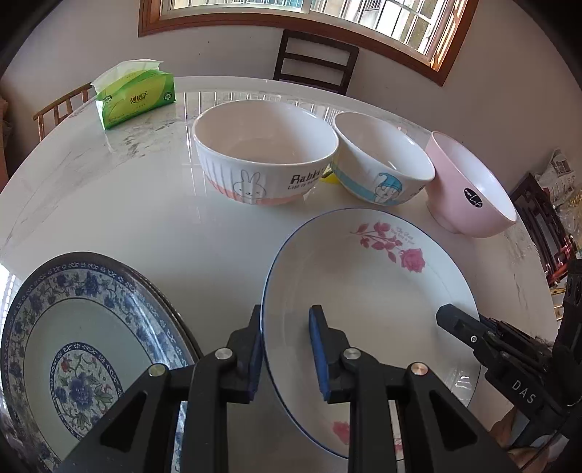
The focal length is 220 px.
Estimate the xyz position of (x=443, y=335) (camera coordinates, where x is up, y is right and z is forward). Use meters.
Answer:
(-0.070, 0.130, 0.143)

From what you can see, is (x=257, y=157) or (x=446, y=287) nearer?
(x=446, y=287)

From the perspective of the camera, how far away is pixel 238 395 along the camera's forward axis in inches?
2.58

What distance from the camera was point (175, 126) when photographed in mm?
245

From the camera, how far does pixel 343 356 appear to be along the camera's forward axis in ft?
0.253

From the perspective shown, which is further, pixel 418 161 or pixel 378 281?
pixel 418 161

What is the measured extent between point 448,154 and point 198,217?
314 mm

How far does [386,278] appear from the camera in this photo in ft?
0.548

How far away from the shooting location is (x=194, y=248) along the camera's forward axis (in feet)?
0.517

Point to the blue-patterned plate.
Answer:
(73, 328)

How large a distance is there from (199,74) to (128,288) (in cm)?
111.5

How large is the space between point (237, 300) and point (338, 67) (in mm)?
1085

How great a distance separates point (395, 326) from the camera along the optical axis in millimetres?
148

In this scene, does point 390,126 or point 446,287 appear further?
point 390,126

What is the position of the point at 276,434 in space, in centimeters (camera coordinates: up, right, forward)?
(-11.0, -0.6, 10.0)

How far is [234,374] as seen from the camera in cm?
7.1

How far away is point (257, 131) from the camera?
0.640 feet

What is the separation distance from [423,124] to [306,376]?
1385 millimetres
